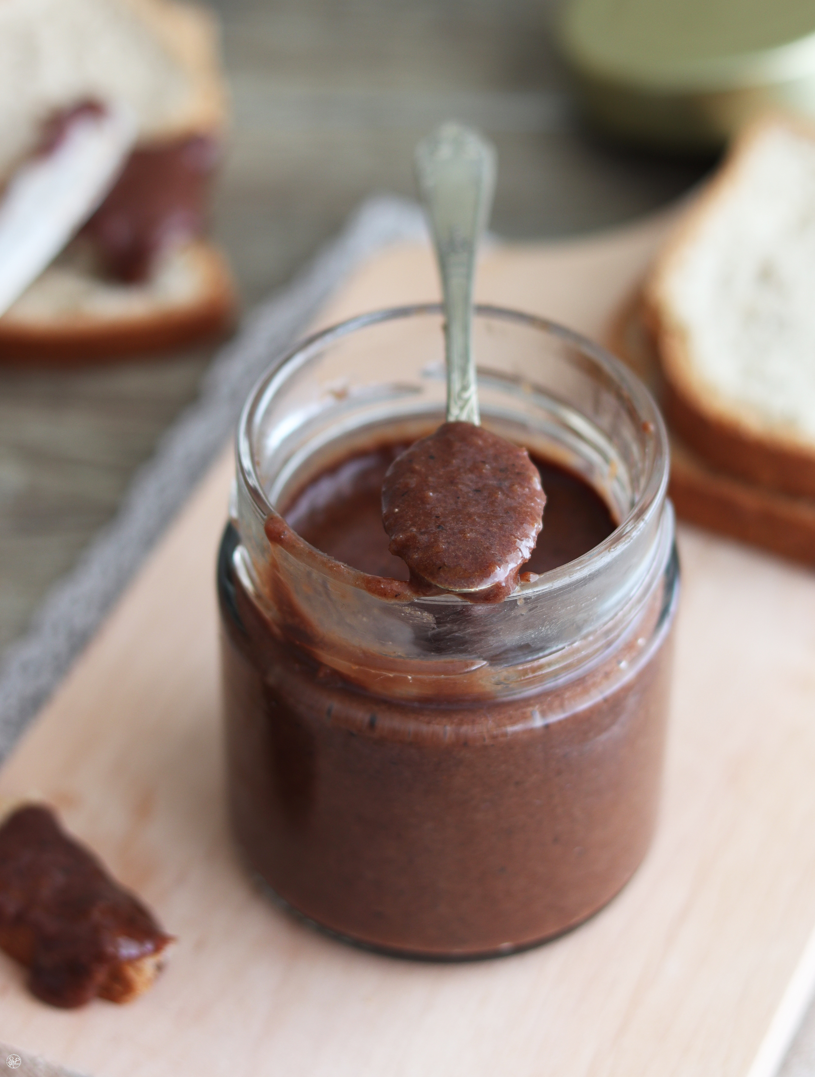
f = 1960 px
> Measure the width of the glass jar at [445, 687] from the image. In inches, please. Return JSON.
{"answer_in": 2.6}
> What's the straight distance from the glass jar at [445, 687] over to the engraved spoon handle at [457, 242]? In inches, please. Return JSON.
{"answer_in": 3.2}
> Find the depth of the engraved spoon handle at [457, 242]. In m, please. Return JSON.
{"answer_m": 0.320}
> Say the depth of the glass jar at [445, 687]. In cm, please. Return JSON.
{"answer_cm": 28.0}
